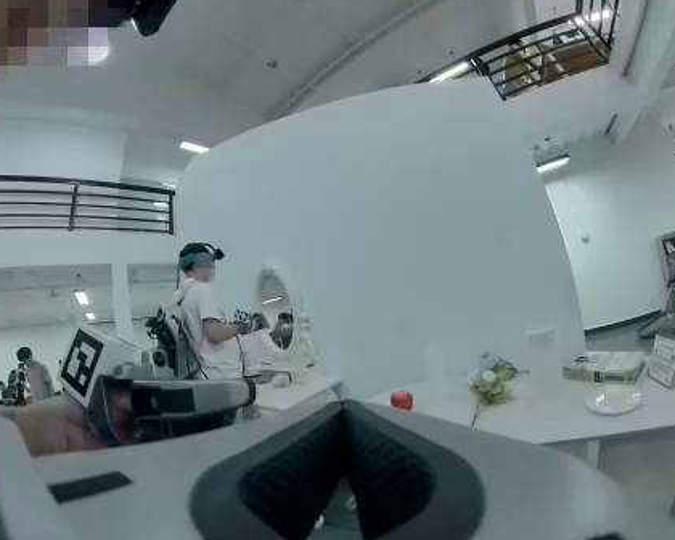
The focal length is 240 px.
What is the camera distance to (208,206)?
2.674 m

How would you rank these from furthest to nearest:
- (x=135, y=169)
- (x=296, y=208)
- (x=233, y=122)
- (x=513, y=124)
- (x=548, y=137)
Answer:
(x=233, y=122) → (x=135, y=169) → (x=548, y=137) → (x=296, y=208) → (x=513, y=124)

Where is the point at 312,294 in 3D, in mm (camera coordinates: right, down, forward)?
(-165, 164, 1585)

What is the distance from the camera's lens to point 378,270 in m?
1.283

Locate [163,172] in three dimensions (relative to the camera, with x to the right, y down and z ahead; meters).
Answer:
(-3.317, -1.876, 3.894)

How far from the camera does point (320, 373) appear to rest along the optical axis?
4.939ft

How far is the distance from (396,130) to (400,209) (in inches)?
17.96

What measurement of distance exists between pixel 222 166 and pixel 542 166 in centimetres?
395.7

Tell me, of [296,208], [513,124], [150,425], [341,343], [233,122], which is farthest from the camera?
[233,122]

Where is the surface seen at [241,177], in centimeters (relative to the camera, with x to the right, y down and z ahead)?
(-92.2, -89.6, 218.2)

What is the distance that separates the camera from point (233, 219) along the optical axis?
2.253 meters

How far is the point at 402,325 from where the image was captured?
119.2cm

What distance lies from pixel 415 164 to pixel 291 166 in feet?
3.182

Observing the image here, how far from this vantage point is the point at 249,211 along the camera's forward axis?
6.776 feet

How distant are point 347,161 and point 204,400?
1477 millimetres

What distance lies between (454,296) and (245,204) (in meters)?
1.904

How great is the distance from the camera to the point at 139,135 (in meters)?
3.347

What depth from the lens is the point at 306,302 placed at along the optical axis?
5.314ft

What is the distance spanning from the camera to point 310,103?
15.386 ft

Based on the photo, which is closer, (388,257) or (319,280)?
(388,257)

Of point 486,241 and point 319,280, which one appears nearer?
point 486,241

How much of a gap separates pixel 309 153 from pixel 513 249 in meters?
1.404

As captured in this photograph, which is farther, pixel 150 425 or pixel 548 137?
pixel 548 137
